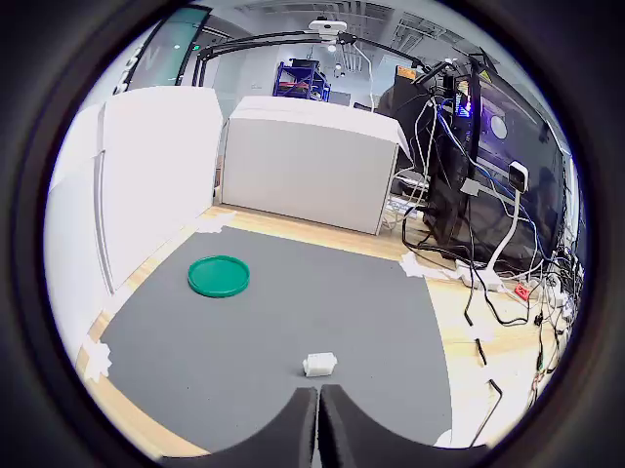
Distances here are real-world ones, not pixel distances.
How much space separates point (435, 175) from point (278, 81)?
3779 millimetres

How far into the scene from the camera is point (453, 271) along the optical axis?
0.453m

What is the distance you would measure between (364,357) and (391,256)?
241 mm

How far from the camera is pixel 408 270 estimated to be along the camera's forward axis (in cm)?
43.4

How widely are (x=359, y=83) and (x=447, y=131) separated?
5174 millimetres

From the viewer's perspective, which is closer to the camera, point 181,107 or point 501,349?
point 501,349

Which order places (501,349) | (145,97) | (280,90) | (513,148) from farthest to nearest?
(280,90)
(513,148)
(501,349)
(145,97)

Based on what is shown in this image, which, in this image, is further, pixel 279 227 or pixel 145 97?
pixel 279 227

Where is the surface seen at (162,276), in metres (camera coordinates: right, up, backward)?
(-0.206, -0.047, -0.314)

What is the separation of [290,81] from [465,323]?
13.849ft

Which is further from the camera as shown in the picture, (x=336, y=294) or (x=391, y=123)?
(x=391, y=123)

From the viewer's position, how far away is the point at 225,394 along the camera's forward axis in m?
0.188

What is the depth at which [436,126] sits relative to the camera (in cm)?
50.6

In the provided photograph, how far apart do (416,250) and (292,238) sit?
23.8 centimetres

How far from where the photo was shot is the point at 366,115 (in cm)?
48.3

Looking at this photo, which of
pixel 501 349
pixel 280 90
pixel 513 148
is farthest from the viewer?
pixel 280 90

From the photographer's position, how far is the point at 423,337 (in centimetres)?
29.0

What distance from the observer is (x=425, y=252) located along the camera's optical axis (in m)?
0.507

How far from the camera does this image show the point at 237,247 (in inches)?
16.52

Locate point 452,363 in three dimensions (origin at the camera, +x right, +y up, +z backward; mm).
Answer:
(161, -143, -248)

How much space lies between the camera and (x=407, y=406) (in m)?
0.196

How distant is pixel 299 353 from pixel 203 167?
0.385 m

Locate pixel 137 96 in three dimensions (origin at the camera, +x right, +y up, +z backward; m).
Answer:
(-0.233, 0.191, -0.203)
